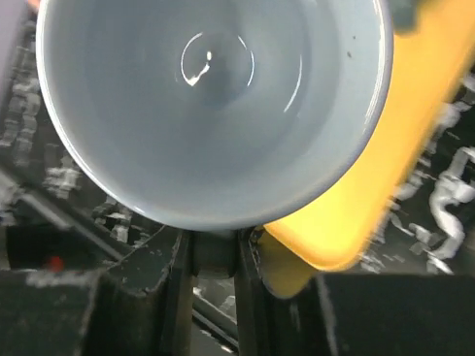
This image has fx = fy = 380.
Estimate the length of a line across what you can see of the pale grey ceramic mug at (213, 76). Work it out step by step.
True size ≈ 8.5 cm
Edge pixels: (39, 76), (390, 76)
Size in pixels = 390 - 39 = 351 px
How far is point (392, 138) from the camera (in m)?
0.32
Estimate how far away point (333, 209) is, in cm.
33.9
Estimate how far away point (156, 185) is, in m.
0.10
